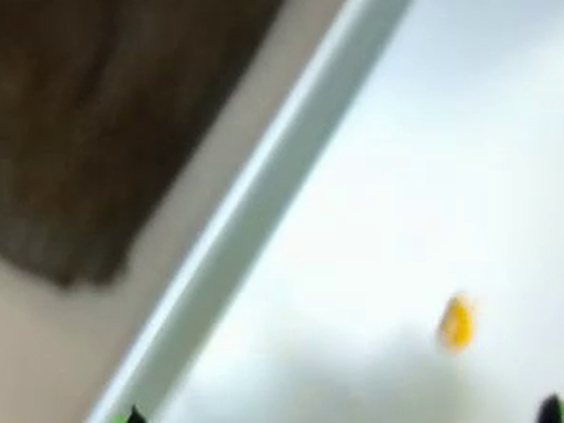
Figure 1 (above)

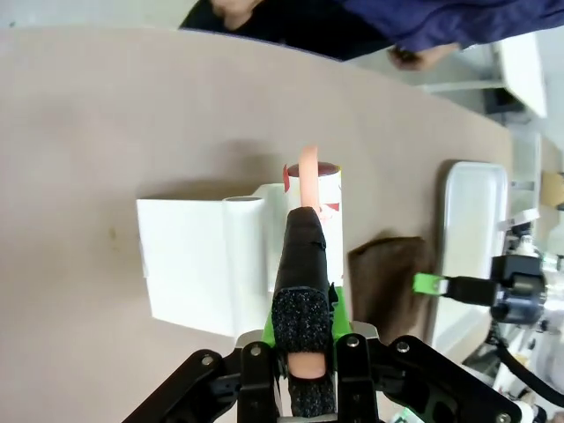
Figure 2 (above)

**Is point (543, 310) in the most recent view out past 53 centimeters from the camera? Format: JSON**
{"value": false}

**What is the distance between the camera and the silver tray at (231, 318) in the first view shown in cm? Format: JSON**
{"value_cm": 22.9}

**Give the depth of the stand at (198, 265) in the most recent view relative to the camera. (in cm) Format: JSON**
{"value_cm": 22.4}

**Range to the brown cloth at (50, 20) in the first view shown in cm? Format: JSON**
{"value_cm": 23.0}

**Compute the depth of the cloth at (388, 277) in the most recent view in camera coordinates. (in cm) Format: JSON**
{"value_cm": 38.7}

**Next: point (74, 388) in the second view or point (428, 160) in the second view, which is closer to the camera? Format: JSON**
{"value": "point (74, 388) in the second view"}

